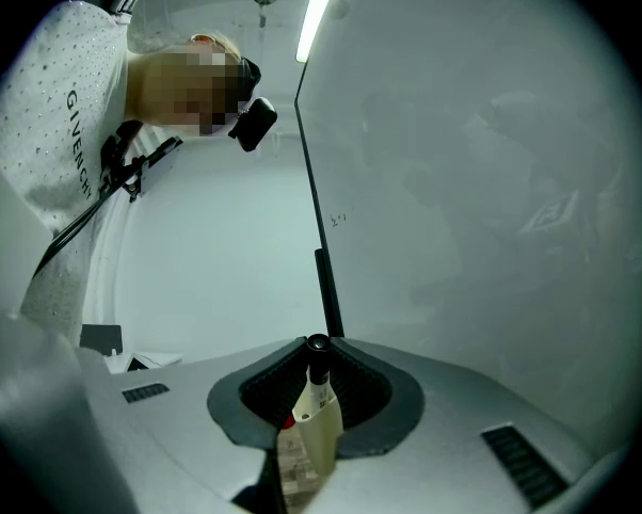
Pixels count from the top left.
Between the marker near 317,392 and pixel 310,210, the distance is 1.88 m.
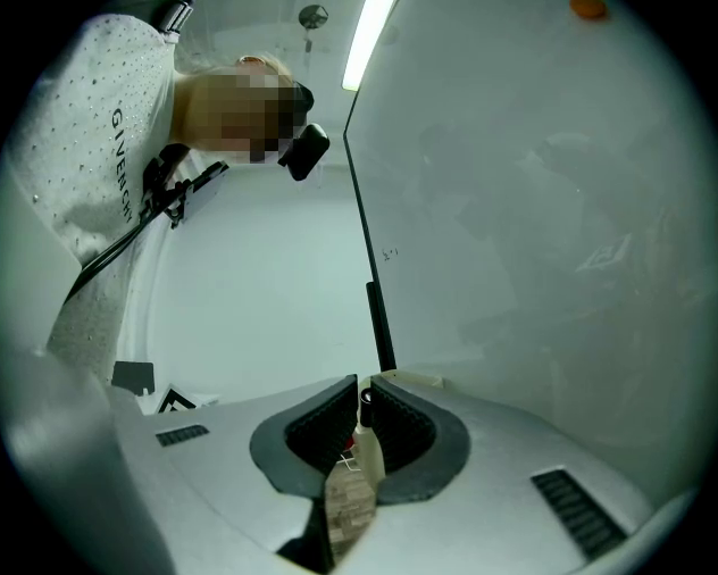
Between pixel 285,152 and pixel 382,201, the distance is 0.19 m.
